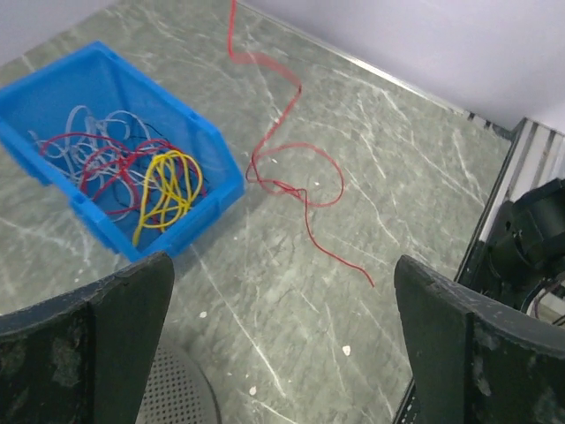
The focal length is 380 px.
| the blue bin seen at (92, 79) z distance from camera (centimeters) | 46.1 |
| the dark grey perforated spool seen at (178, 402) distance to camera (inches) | 12.2 |
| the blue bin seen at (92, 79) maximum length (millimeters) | 253 |
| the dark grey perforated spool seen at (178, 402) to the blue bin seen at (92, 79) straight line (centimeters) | 38.4 |
